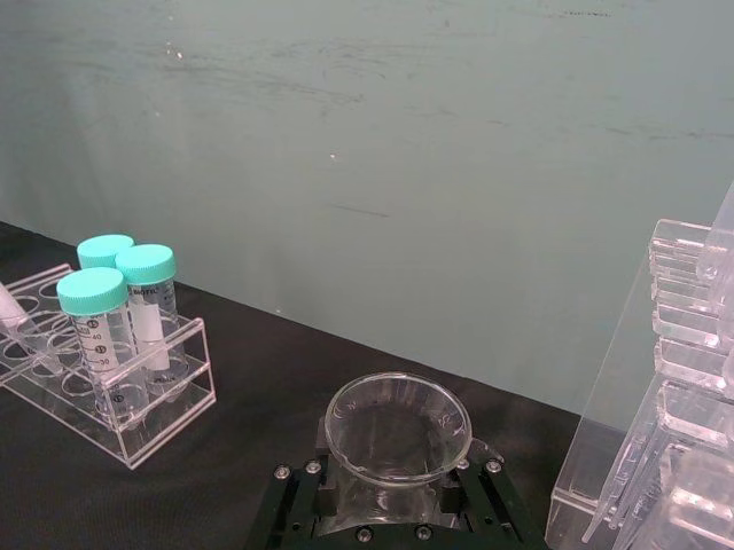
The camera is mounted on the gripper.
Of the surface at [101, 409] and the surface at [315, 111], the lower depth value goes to the surface at [101, 409].
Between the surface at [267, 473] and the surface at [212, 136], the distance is 71.5 cm.
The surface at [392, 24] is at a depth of 61.7 cm.
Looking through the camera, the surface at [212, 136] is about 84.5 cm away.
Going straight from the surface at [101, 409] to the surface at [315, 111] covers 57.2 cm.
